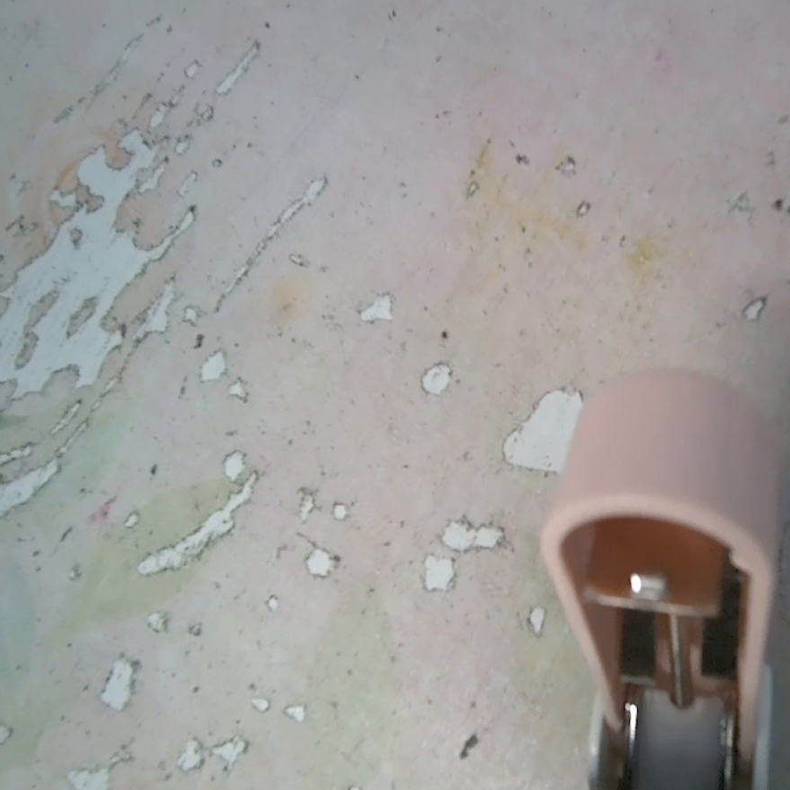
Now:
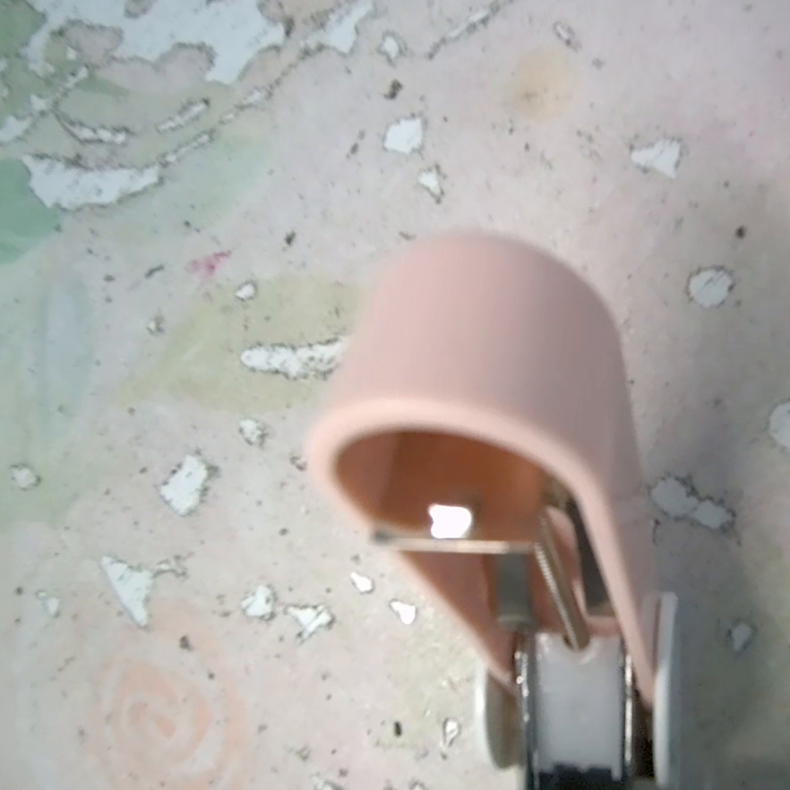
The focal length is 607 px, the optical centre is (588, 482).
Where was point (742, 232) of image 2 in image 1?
[445, 334]
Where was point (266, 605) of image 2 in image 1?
[196, 755]
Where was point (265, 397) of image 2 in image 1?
[161, 591]
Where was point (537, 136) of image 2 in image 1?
[298, 330]
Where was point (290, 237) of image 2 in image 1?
[153, 469]
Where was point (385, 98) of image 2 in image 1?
[195, 349]
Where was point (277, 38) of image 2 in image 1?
[117, 341]
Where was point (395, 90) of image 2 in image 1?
[200, 340]
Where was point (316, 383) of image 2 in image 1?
[194, 565]
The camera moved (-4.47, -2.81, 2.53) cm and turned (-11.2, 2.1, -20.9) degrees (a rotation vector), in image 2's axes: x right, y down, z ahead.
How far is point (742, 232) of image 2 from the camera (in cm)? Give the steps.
Same point in image 1: (445, 334)
Lens distortion: small, but non-square pixels can throw off triangulation
Estimated depth ≈ 10.1 cm
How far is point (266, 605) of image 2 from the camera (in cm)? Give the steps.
Same point in image 1: (196, 755)
Lens distortion: small, but non-square pixels can throw off triangulation
Estimated depth ≈ 11.9 cm
